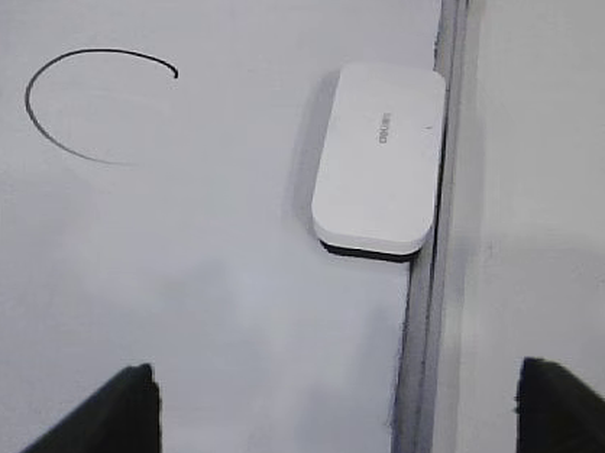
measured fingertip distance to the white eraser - 9 in
